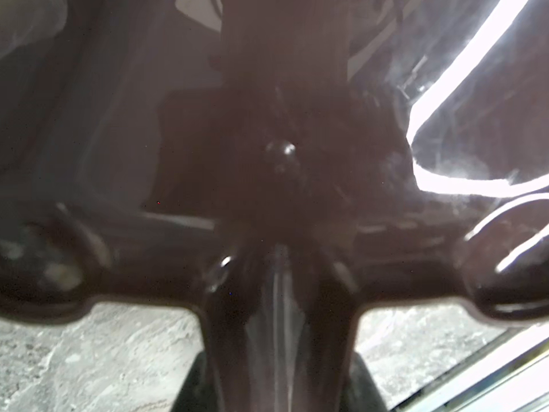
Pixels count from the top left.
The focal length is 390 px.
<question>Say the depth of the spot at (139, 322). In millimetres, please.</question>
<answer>144 mm</answer>
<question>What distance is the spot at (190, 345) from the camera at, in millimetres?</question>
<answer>152 mm</answer>
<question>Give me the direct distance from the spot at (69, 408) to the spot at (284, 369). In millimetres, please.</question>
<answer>159 mm</answer>
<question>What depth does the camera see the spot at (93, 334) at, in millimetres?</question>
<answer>149 mm</answer>
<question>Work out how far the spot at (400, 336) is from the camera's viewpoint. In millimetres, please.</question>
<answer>146 mm</answer>
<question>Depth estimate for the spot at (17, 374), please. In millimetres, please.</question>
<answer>167 mm</answer>
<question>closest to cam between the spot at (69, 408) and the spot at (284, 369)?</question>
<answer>the spot at (284, 369)</answer>
